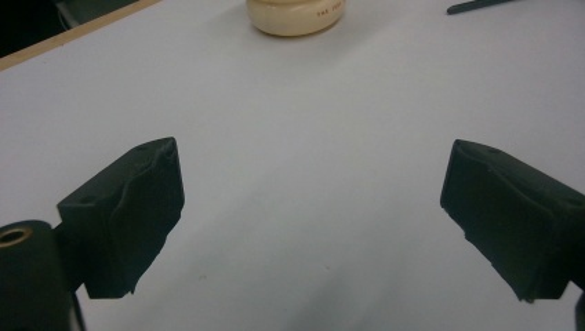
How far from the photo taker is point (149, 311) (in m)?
0.144

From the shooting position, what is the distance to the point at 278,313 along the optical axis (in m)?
0.137

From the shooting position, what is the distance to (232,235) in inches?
6.51

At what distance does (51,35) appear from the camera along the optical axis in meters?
1.344

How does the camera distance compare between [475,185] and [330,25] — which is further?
[330,25]

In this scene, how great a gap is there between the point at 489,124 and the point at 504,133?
0.034ft

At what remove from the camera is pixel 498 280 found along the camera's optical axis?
13.6 centimetres

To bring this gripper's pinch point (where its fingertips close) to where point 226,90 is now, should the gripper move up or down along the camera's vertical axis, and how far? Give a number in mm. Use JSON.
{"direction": "up", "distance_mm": 59}

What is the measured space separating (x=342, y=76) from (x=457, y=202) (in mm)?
183

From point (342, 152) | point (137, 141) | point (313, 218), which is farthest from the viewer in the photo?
point (137, 141)

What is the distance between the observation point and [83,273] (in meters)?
0.065

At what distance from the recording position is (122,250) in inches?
2.62

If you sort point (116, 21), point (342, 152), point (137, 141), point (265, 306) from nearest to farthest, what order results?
point (265, 306) < point (342, 152) < point (137, 141) < point (116, 21)

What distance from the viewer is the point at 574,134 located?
185 millimetres

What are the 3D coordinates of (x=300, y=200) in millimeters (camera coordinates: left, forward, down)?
(-4, 175, 20)

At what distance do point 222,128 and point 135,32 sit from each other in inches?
8.99

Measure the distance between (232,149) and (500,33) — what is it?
0.259m

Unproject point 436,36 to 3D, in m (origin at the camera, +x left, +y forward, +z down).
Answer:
(-0.133, 0.274, -0.119)

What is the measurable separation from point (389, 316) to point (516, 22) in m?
0.295

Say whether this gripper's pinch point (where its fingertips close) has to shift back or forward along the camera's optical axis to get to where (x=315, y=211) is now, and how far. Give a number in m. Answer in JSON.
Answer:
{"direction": "forward", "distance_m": 0.062}

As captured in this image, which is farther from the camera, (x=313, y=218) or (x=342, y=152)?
(x=342, y=152)

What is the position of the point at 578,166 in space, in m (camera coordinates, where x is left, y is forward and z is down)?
(-0.163, 0.170, 0.000)

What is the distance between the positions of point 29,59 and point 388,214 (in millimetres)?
418

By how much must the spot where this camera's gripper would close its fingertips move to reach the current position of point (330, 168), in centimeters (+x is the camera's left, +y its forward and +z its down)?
(-1.9, 8.1, 0.7)

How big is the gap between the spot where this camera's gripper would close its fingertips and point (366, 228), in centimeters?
7.3

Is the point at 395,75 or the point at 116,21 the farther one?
the point at 116,21

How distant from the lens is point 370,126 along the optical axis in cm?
20.8
